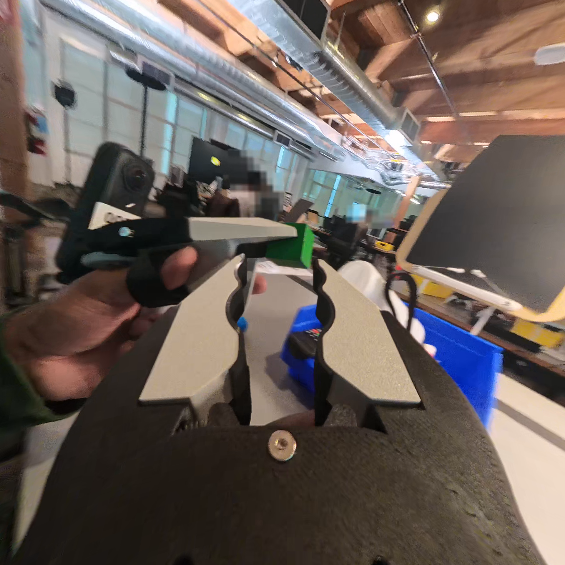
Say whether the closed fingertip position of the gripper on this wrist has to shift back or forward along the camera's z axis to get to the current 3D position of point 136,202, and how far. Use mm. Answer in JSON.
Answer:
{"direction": "forward", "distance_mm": 58}

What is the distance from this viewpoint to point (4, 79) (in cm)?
175.5

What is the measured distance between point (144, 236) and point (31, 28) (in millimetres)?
5808

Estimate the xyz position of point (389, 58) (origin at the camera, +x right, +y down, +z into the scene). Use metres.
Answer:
(1.484, -3.113, 3.297)

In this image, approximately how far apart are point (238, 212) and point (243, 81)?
11.340 ft

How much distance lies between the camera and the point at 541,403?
467 mm

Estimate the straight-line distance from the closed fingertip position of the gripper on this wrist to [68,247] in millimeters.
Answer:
162

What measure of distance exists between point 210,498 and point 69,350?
160 mm

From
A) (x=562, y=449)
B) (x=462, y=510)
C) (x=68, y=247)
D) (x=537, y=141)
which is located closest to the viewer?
(x=462, y=510)

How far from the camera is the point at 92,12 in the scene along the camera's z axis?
3225 mm

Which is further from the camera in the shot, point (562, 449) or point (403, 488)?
point (562, 449)

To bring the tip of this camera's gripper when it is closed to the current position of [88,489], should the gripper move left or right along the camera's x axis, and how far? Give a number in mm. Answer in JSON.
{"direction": "left", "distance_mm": 36}

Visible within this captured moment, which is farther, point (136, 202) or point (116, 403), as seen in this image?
point (136, 202)

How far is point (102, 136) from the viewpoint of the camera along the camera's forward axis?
175.44 inches

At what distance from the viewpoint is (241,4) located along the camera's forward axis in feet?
6.905

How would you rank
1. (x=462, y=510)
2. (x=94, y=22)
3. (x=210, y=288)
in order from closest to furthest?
1. (x=462, y=510)
2. (x=210, y=288)
3. (x=94, y=22)

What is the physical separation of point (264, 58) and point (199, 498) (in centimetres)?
592.9

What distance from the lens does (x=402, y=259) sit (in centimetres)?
64.9

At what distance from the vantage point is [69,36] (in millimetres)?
3891

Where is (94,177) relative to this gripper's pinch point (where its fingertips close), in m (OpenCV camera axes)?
(-0.145, -0.067, 0.033)

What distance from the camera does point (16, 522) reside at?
151 millimetres

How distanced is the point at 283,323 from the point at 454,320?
145.4cm

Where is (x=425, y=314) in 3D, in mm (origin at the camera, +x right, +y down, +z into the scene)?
(277, 61, 460)

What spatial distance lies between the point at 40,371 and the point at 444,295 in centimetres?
231.5

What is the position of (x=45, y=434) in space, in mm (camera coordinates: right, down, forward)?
(-196, 125, 196)

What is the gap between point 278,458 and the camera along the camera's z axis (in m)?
0.051

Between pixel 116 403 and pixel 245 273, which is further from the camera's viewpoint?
pixel 245 273
